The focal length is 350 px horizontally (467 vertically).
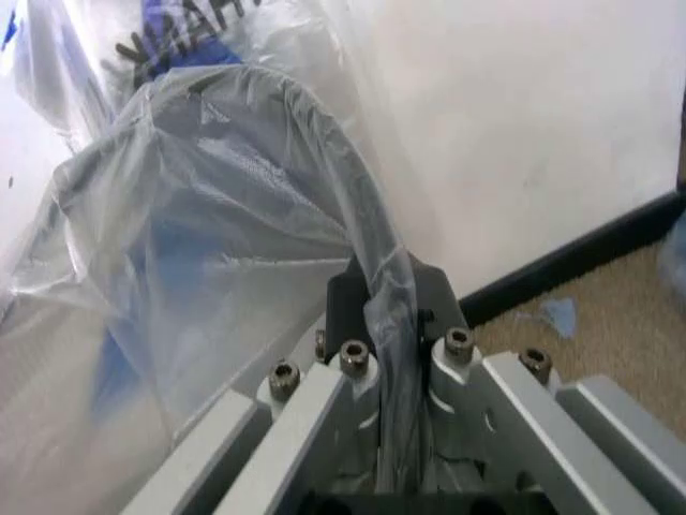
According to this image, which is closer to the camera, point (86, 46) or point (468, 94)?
point (86, 46)

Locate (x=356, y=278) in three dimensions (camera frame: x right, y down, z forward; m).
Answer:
(0.005, 0.004, 0.113)

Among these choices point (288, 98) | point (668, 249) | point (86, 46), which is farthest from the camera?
point (668, 249)

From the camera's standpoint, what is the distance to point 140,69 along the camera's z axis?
302 mm

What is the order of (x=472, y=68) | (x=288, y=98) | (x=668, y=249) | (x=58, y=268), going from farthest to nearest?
1. (x=668, y=249)
2. (x=472, y=68)
3. (x=58, y=268)
4. (x=288, y=98)

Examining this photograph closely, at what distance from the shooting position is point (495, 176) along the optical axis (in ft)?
1.439

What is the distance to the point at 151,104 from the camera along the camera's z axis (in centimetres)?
15.3

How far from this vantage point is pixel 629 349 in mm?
428

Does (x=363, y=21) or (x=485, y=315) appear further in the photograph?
(x=485, y=315)

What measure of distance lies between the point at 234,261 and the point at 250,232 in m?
0.017

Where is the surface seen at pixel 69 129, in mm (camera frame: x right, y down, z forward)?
(-293, -106, 370)

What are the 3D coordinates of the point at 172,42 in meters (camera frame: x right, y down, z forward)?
(-0.148, -0.144, 0.303)

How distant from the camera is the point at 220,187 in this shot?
15.7 cm

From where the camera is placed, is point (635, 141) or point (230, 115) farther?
point (635, 141)

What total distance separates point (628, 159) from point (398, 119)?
30.9 cm

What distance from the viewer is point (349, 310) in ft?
0.333

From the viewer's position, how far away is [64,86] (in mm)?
345

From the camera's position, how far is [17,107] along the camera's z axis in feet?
1.200

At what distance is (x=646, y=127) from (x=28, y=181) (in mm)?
748

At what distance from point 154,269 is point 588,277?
22.24 inches

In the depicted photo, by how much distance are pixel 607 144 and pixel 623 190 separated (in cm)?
6.9

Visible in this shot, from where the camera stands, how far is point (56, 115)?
361 millimetres

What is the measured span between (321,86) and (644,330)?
0.456m
